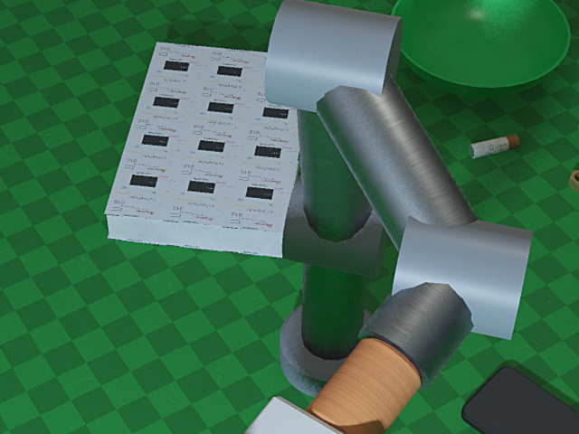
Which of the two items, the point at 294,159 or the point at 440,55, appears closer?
the point at 294,159

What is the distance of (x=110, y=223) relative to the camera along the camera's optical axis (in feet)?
4.01

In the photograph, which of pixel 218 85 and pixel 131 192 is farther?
pixel 218 85

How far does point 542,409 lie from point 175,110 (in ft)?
1.53

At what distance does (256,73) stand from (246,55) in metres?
0.03

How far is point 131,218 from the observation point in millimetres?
1212

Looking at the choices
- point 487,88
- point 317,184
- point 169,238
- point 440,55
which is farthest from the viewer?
point 440,55

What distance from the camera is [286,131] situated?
50.65 inches

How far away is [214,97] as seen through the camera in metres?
1.32

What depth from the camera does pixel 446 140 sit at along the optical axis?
1.33 metres

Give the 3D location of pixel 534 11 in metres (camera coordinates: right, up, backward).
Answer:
(0.265, 0.223, -1.422)

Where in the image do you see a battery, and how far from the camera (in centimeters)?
(494, 146), 130.9 centimeters

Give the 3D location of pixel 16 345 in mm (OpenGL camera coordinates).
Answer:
(-239, -113, -1150)

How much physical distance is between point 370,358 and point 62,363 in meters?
0.46

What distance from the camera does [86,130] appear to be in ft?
4.38

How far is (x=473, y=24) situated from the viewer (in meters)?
1.44

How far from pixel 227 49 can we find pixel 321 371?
420 millimetres

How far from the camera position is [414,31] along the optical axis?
1.42 metres
